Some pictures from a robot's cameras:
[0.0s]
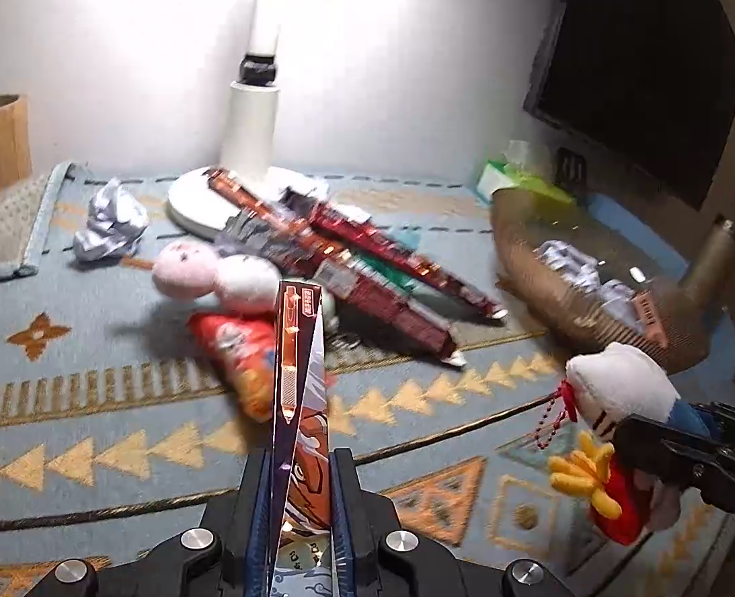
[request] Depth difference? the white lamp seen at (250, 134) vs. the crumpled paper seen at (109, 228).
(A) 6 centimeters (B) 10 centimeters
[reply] (B) 10 centimeters
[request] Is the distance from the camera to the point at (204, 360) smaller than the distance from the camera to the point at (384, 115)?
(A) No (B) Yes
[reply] (B) Yes
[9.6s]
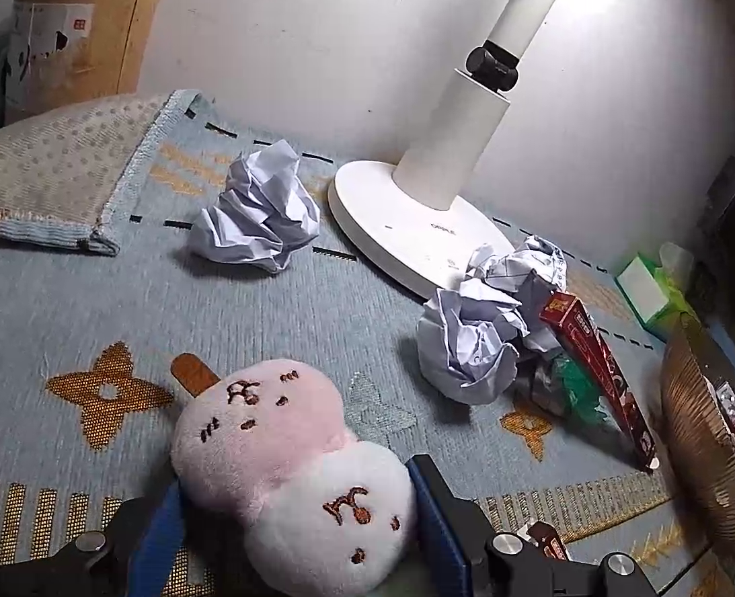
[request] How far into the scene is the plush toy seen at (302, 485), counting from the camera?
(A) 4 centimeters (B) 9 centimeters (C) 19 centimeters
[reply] (B) 9 centimeters
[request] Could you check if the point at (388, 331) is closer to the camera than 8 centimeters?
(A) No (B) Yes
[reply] (A) No
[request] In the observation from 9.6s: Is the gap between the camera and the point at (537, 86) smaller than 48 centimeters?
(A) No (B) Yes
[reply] (B) Yes
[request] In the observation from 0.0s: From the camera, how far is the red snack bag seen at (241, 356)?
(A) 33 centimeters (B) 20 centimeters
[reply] (B) 20 centimeters
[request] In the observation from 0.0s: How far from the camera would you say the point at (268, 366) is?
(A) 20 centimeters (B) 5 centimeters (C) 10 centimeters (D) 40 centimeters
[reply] (A) 20 centimeters
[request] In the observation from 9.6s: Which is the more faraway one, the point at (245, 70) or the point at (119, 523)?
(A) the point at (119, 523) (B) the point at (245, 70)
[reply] (B) the point at (245, 70)
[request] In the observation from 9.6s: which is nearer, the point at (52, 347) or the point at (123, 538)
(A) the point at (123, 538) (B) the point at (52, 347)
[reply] (A) the point at (123, 538)
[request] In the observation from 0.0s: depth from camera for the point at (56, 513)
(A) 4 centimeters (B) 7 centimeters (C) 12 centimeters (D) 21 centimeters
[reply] (C) 12 centimeters
